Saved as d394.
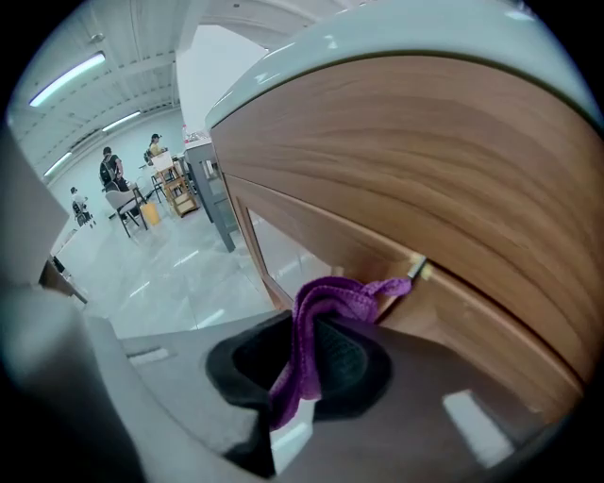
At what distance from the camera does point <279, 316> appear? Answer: Approx. 0.091 m.
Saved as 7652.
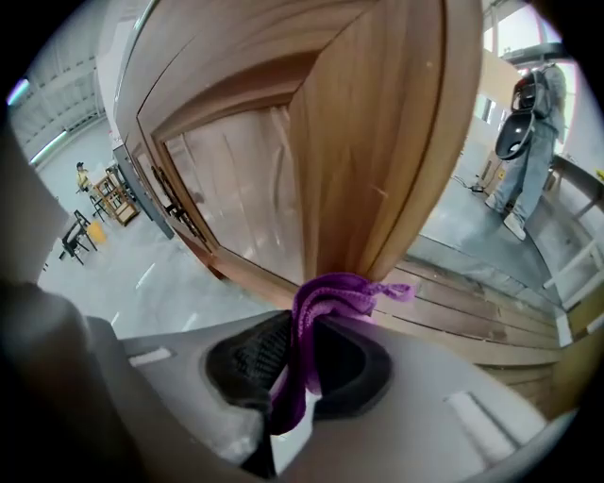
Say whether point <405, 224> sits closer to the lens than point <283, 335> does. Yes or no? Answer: Yes.
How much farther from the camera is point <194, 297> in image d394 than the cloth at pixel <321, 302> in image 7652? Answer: 0.666 m.
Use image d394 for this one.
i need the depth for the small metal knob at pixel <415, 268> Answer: Approx. 0.059 m.
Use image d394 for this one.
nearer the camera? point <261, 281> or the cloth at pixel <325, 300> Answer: The cloth at pixel <325, 300>.
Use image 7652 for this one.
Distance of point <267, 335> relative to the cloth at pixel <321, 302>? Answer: Approx. 0.044 m.
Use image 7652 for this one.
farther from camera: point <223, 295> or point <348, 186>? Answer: Point <223, 295>.
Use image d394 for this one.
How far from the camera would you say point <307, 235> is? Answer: Approx. 0.121 m.
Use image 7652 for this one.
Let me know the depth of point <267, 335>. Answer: Approx. 0.072 m.
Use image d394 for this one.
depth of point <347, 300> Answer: Approx. 0.098 m.
